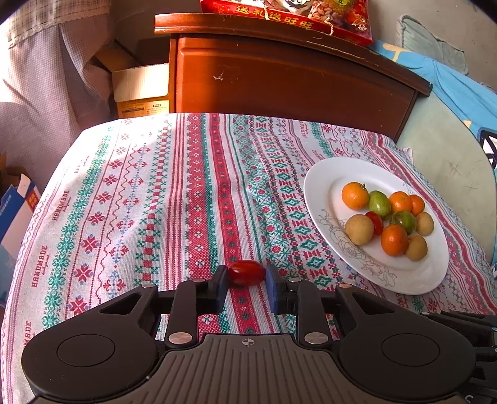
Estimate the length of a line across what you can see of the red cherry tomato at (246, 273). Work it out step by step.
True size ≈ 1.9 cm
Endpoints: (246, 260), (247, 287)
Apparent size = √((247 - 246)² + (287 - 260)²) = 27 px
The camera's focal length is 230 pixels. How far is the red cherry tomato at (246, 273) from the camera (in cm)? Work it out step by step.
Distance from the camera = focal length × true size / apparent size = 230 × 1.9 / 27 = 16.2 cm
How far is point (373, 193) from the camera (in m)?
0.23
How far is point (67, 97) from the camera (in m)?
0.28
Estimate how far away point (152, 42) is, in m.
0.51
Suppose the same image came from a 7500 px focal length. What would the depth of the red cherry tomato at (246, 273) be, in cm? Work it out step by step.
Distance from the camera = focal length × true size / apparent size = 7500 × 1.9 / 27 = 527.8 cm
